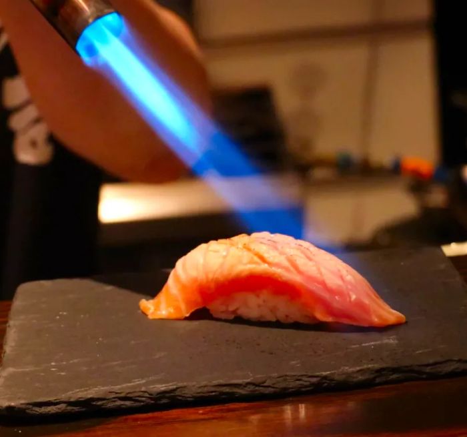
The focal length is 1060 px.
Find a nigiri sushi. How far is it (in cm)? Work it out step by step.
Location: (269, 284)
Edges: (141, 300), (403, 316)
Apparent span = sqrt((403 - 141)**2 + (316 - 300)**2) = 262 px
Real span ~ 8.3 cm
Distance = focal length * real span / apparent span = 1060 * 8.3 / 262 = 33.6 cm
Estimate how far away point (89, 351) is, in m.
0.33
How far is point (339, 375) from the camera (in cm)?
31.4
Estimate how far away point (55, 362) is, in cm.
32.6
